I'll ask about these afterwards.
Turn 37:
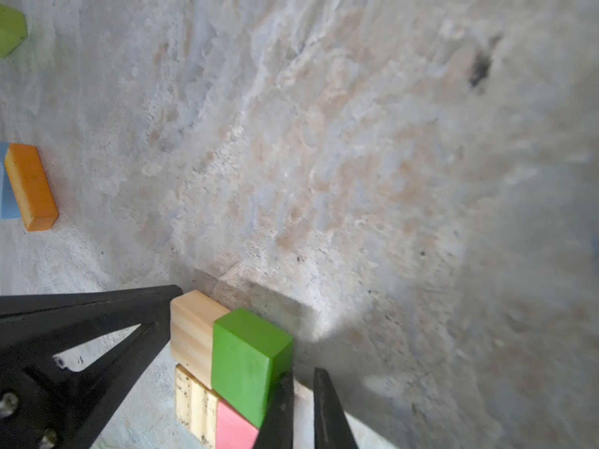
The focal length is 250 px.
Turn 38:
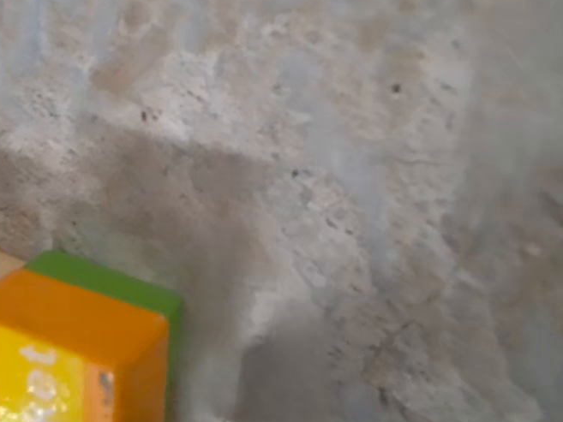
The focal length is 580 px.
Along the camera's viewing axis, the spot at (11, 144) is 0.107 m out.
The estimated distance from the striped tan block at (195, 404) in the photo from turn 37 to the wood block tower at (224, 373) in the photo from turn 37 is 0.034 m.
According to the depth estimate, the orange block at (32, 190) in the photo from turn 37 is 0.200 m from the camera.
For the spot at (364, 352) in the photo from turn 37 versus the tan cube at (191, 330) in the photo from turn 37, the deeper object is the tan cube at (191, 330) in the photo from turn 37.
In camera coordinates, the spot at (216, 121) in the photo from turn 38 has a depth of 0.094 m.
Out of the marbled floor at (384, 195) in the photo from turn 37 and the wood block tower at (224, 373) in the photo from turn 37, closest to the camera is the marbled floor.
